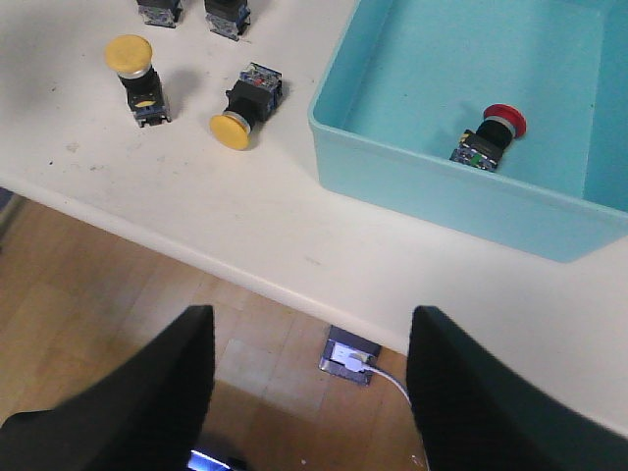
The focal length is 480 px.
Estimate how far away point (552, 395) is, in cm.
36.1
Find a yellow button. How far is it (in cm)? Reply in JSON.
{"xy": [130, 51], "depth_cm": 39.6}
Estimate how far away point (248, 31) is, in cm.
50.1
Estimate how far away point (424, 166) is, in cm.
33.0
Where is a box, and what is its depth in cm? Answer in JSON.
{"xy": [415, 73], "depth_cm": 47.7}
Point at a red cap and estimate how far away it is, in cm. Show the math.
Pixel: (506, 112)
Opposite edges: (489, 106), (526, 129)
Apparent size = sqrt((526 - 489)**2 + (129 - 106)**2) = 44 px
Actual size ~ 3.7 cm
Distance = focal length * actual size / apparent size = 480 * 3.7 / 44 = 40.4 cm
